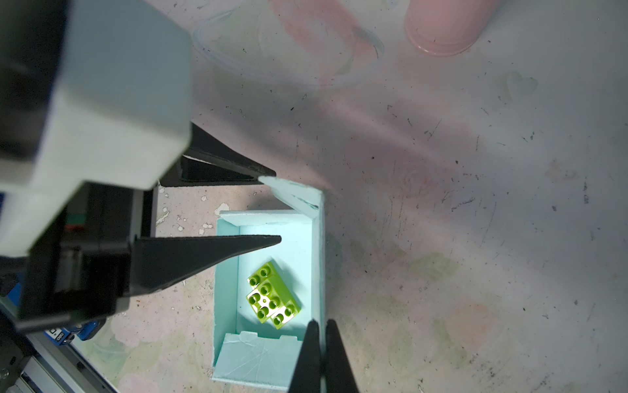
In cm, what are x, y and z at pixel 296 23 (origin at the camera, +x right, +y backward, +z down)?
(-3.2, -30.9, -23.8)

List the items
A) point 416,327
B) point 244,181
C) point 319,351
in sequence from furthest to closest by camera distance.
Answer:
point 416,327, point 244,181, point 319,351

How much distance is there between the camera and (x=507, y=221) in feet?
0.808

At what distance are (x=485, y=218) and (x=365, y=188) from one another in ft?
0.447

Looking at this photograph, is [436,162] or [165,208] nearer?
[436,162]

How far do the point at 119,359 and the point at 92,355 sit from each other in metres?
0.041

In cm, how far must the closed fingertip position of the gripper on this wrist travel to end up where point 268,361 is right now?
16.1

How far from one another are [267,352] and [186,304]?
13.0cm

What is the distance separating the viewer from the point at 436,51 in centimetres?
27.1

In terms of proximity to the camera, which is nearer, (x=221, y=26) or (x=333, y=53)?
(x=333, y=53)

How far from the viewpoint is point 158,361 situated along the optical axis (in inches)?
10.88

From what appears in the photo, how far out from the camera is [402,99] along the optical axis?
0.909ft

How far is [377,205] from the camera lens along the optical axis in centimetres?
26.5

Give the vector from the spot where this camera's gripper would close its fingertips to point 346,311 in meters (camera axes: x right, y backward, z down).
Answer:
(0.032, -0.161, 0.063)

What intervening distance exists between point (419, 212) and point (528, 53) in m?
0.222

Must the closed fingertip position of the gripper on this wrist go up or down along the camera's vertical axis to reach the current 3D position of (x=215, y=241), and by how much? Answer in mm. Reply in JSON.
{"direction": "up", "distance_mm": 33}

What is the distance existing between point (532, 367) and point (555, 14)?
380mm

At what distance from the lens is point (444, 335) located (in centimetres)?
24.0

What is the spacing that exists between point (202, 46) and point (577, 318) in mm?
553

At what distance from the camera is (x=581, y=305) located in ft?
0.750

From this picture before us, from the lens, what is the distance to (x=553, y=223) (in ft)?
0.790

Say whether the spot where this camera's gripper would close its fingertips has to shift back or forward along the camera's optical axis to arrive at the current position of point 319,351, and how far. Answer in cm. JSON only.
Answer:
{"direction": "back", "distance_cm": 1.8}

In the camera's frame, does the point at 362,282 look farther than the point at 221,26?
No

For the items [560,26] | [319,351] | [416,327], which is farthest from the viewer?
[560,26]

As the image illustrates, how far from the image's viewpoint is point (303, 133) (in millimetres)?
288

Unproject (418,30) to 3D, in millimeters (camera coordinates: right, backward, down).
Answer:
(118, -264, -195)

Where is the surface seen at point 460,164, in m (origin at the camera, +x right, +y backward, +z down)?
(0.165, -0.260, -0.045)
